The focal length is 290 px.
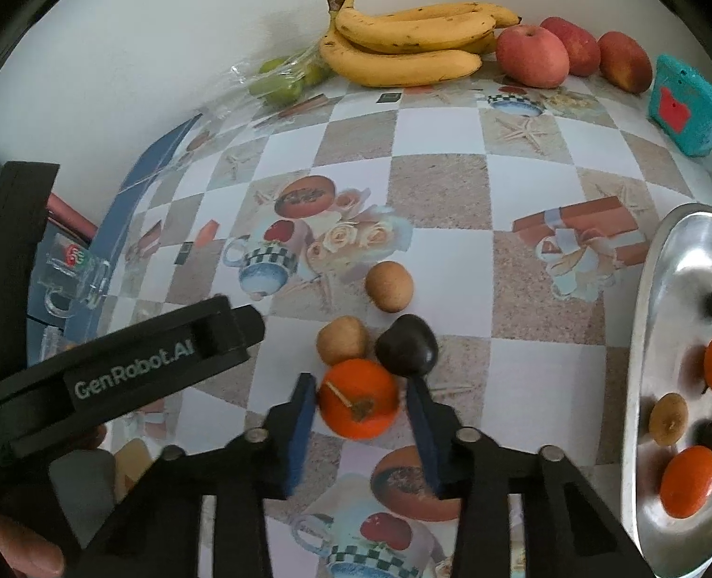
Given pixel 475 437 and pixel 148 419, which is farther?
pixel 148 419

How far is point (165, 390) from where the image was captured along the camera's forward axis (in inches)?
2.54

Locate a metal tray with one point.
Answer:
(642,360)

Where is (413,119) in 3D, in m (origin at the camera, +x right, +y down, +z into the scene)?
(0.046, -0.137, 0.202)

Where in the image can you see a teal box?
(689,106)

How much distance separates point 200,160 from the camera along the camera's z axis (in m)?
0.30

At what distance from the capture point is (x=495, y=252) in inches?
5.64

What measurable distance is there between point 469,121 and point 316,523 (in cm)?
28.6

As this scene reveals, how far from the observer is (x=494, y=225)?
149 millimetres

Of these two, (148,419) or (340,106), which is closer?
(148,419)

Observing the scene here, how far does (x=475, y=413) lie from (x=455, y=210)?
11.3cm

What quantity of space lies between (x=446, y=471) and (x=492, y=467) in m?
0.01

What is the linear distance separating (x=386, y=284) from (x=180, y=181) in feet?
1.05

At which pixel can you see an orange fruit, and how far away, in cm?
[358, 398], 10.9 cm

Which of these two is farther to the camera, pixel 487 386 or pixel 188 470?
pixel 487 386

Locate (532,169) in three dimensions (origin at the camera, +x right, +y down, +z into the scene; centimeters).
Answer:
(11.4, -8.0, 15.2)

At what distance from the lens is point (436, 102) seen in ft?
0.67

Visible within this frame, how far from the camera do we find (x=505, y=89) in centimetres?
19.1

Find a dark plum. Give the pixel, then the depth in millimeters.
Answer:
(406, 345), 121 millimeters

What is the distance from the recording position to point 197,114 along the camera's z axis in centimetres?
42.9

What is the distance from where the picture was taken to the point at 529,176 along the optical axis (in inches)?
5.96
